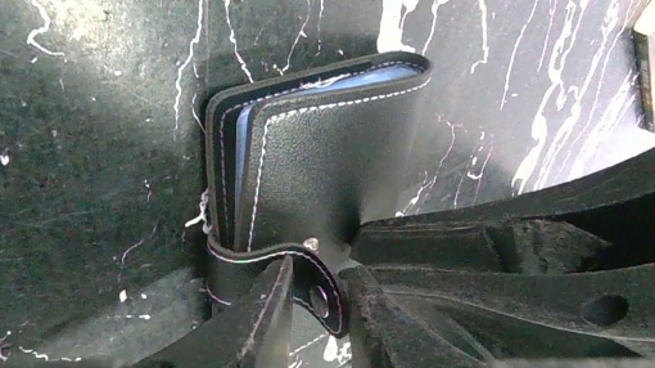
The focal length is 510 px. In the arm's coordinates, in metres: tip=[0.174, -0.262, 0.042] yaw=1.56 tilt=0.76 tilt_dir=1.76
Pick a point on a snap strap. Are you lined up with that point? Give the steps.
Snap strap: pixel (303, 272)
Going straight down, the gripper lands at: (318, 270)
Gap right in the picture ≈ -0.003 m
Gap up in the picture ≈ -0.001 m
Picture right, in the arm's axes = (cos(yaw), sin(yaw)) = (cos(1.56), sin(1.56)) = (0.011, 1.000)
Picture up, in the arm's axes = (-sin(yaw), cos(yaw)) = (-1.000, 0.011)
Move = gap right × picture right + gap up × picture up = -0.003 × (0.011, 1.000) + (-0.001) × (-1.000, 0.011) = (0.001, -0.003) m
Goal = tip + move = (0.174, -0.262) + (0.001, -0.003) = (0.175, -0.265) m
Distance to move = √(0.001² + (-0.003)²) = 0.003 m
Lined up (within 0.02 m)? 0.003 < 0.02, so yes
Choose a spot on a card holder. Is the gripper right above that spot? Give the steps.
Card holder: pixel (324, 158)
Going straight down, the gripper lands at: (318, 270)
Gap right in the picture ≈ 0.016 m
Gap up in the picture ≈ 0.025 m
Picture right, in the arm's axes = (cos(yaw), sin(yaw)) = (cos(1.56), sin(1.56)) = (0.011, 1.000)
Picture up, in the arm's axes = (-sin(yaw), cos(yaw)) = (-1.000, 0.011)
Move = gap right × picture right + gap up × picture up = 0.016 × (0.011, 1.000) + 0.025 × (-1.000, 0.011) = (-0.025, 0.016) m
Goal = tip + move = (0.174, -0.262) + (-0.025, 0.016) = (0.149, -0.246) m
Distance to move = √((-0.025)² + 0.016²) = 0.030 m
Lined up (within 0.02 m)? 0.030 ≥ 0.02, so no
